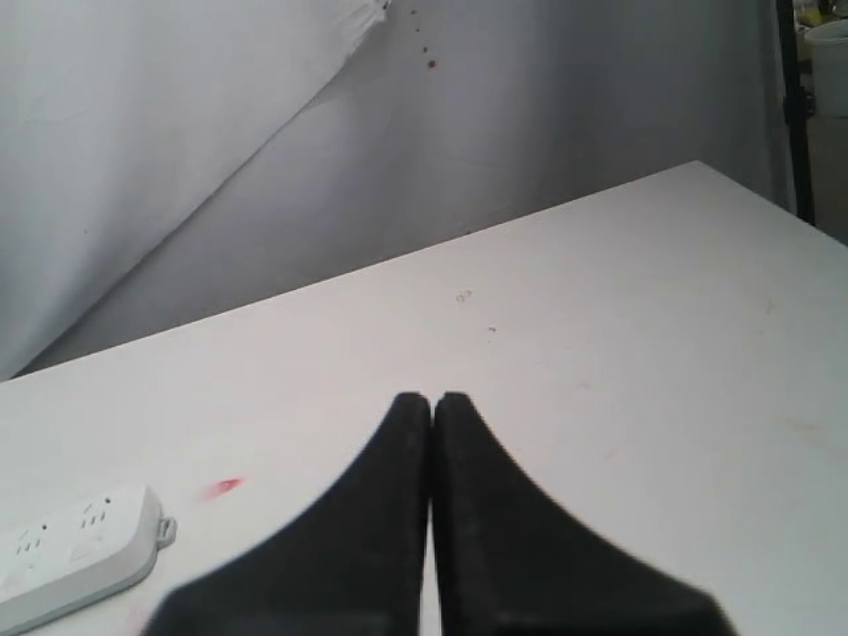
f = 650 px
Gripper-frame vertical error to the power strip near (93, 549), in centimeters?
down 20.5 cm
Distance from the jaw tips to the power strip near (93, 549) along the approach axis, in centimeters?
21.2 cm
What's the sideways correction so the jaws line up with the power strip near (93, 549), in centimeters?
left 19.3 cm
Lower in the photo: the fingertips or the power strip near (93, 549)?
the power strip near (93, 549)
